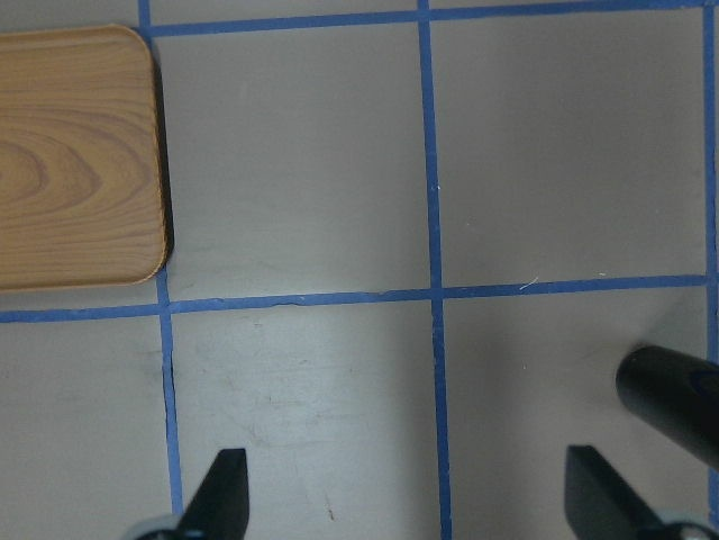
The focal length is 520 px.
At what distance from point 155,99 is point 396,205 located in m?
0.23

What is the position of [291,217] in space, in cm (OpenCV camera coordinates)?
(-6.4, -4.5, 45.6)

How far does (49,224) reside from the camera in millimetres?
455

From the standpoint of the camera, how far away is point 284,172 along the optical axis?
45.4 centimetres

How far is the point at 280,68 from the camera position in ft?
1.47

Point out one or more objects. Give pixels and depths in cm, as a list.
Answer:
- tray (67, 158): 45.2 cm

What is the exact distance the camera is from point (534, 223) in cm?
45.3

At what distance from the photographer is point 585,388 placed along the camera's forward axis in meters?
0.46

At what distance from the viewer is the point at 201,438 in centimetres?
46.7

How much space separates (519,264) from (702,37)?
0.25m

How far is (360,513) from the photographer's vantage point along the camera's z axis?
0.47 meters

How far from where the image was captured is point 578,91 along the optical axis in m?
0.45

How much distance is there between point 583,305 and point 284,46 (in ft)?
1.13

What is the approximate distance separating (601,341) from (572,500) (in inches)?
13.83

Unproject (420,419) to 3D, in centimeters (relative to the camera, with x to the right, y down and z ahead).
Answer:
(5.0, 13.4, 46.3)
